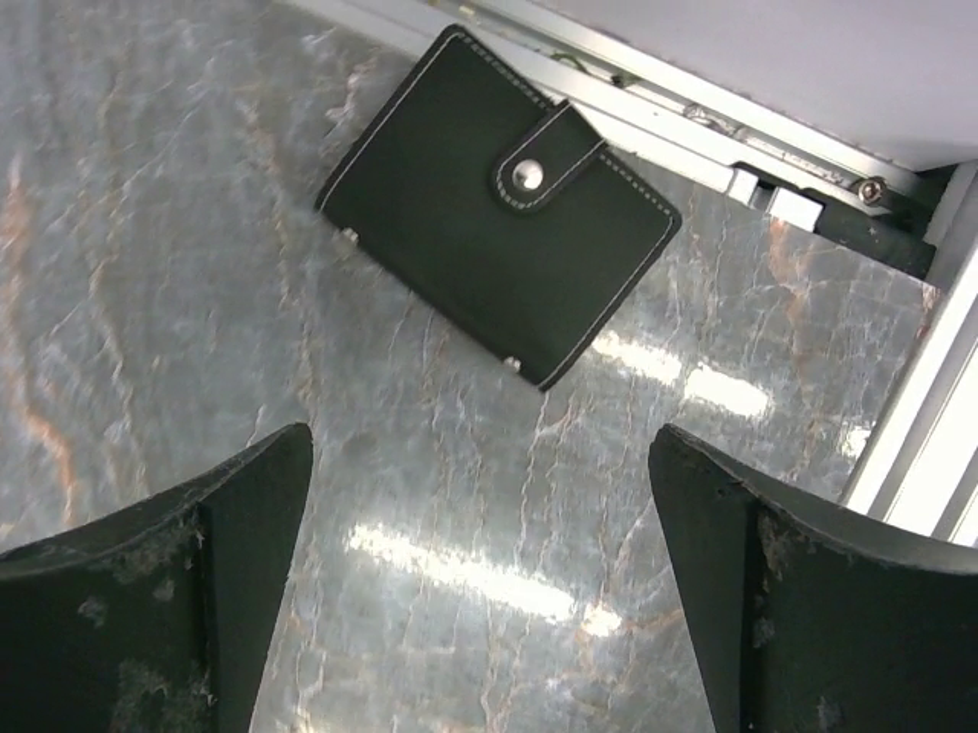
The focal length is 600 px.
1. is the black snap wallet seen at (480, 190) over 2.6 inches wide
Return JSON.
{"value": true}
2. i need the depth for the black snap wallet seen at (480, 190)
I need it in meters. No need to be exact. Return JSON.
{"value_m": 0.20}
